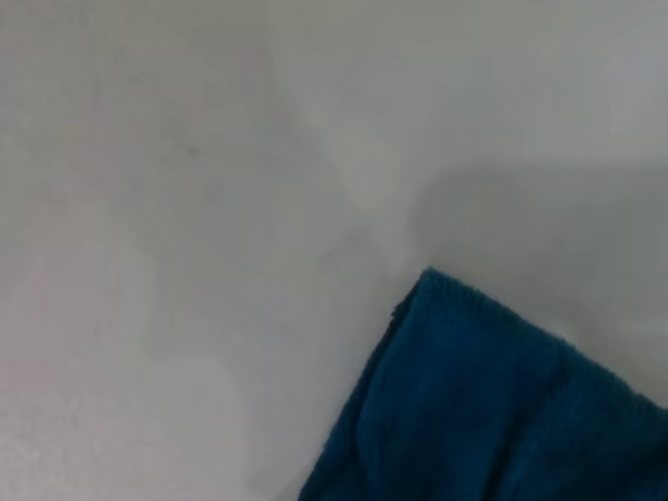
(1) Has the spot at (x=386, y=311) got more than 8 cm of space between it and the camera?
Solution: Yes.
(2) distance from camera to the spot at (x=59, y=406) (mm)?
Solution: 174 mm.
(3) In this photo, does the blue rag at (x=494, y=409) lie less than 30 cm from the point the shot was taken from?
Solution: Yes.
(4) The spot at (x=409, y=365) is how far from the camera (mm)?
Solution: 190 mm.
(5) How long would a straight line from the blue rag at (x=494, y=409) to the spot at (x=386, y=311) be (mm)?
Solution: 42 mm.
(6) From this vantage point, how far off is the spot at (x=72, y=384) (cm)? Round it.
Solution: 18 cm.
